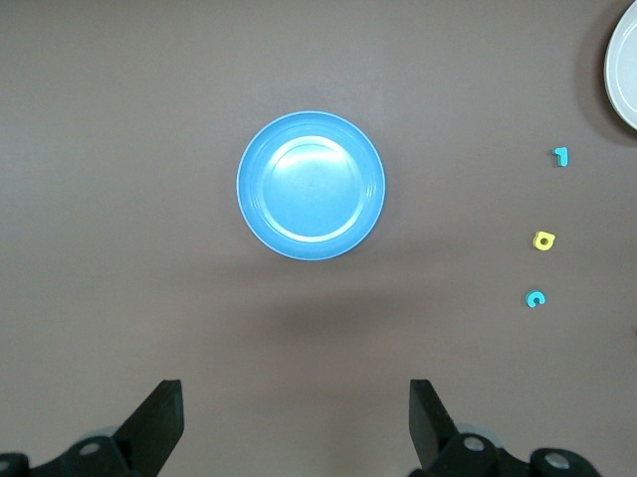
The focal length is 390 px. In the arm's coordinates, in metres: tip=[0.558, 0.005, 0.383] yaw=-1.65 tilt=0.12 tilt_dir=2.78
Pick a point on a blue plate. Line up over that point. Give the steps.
Blue plate: at (311, 176)
Going straight down, the gripper lands at: (322, 232)
Gap right in the image ≈ -0.014 m
Gap up in the image ≈ 0.078 m
Image right, in the arm's axes = (cos(yaw), sin(yaw)) = (cos(-1.65), sin(-1.65)) = (-0.079, -0.997)
Image up, in the arm's axes = (-sin(yaw), cos(yaw)) = (0.997, -0.079)
Move = gap right × image right + gap up × image up = -0.014 × (-0.079, -0.997) + 0.078 × (0.997, -0.079) = (0.079, 0.008) m
Goal = tip + move = (0.558, 0.005) + (0.079, 0.008) = (0.637, 0.013) m
Distance to move = √(0.079² + 0.008²) = 0.079 m
Lined up before the move (within 0.02 m)? 0.079 ≥ 0.02, so no
